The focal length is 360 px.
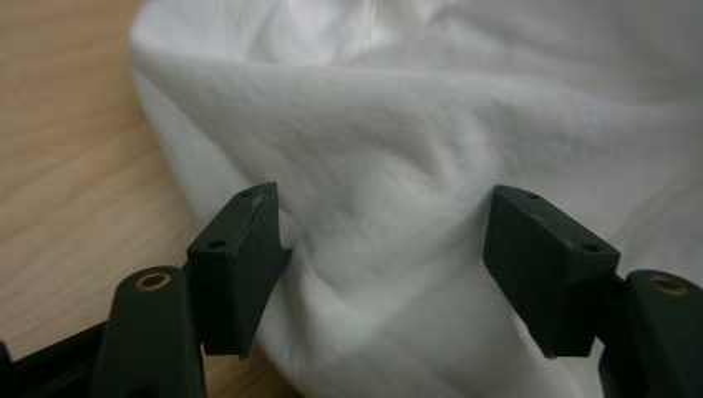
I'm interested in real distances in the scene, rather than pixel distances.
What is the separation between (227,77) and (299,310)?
3.02 inches

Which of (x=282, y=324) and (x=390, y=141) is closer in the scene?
(x=282, y=324)

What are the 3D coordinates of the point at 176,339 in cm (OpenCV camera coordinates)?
(-2.6, 2.1, 5.4)

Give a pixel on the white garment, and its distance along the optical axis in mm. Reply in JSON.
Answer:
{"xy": [390, 166], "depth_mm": 110}

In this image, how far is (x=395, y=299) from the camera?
0.10 metres

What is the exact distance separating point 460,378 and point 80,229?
0.395 feet

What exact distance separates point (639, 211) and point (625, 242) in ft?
0.05

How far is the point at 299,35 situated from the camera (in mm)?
146

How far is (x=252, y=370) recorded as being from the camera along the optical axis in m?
0.09

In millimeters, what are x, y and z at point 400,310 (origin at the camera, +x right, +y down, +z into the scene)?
(13, 30, 94)

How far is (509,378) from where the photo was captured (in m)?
0.09

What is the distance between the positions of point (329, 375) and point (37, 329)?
0.08m

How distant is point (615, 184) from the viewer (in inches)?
4.95

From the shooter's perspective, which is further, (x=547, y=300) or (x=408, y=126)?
(x=408, y=126)

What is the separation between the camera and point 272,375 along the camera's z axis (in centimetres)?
9.1

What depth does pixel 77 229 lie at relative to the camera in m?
0.11

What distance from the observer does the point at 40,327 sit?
9.9 cm
